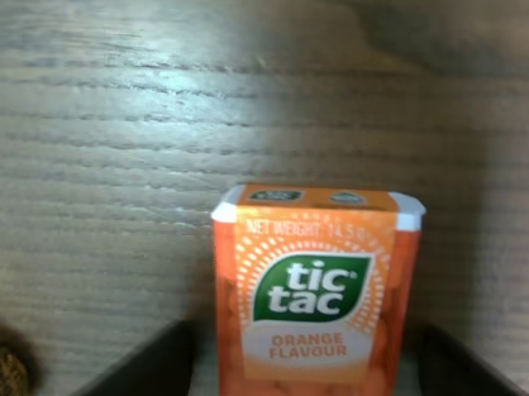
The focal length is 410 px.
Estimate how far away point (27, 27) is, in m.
0.075
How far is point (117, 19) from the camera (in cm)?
7.5
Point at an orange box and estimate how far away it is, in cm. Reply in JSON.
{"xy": [319, 244], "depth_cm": 7.1}
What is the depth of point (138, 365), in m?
0.075
